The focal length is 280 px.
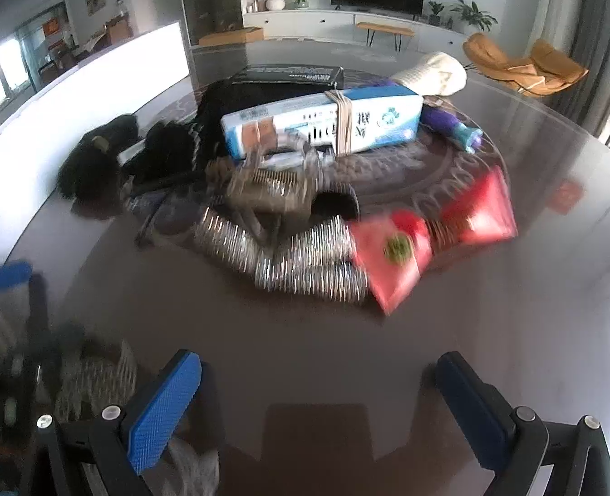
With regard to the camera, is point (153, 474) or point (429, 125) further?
point (429, 125)

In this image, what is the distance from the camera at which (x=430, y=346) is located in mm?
112

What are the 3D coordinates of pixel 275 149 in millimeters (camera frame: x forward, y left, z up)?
(179, 20, 66)

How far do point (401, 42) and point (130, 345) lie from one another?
3125 mm

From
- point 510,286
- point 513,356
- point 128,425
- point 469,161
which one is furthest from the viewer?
point 469,161

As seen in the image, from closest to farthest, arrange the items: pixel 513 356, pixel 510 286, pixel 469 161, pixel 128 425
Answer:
pixel 128 425, pixel 513 356, pixel 510 286, pixel 469 161

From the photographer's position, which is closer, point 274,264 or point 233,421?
point 233,421

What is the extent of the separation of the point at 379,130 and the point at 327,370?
6.73 inches

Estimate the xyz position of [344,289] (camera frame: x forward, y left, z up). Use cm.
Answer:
(12.8, -1.8, -1.9)

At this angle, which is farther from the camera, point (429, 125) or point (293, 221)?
point (429, 125)

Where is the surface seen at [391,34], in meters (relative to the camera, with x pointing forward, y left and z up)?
(2.089, -0.833, 2.167)

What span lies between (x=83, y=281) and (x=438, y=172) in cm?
26.4

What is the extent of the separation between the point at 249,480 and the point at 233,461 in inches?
0.42

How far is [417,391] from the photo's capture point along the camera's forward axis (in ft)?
0.33

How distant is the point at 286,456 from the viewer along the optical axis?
87 mm

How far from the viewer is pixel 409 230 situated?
0.13m

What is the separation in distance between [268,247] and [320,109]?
0.332 ft

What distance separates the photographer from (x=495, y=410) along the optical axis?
58 mm

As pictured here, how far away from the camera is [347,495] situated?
75 mm

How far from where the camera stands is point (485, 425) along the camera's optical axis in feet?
0.19

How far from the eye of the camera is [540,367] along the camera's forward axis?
97mm

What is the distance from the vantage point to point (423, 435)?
88 millimetres

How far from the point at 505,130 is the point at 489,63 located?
6.515ft
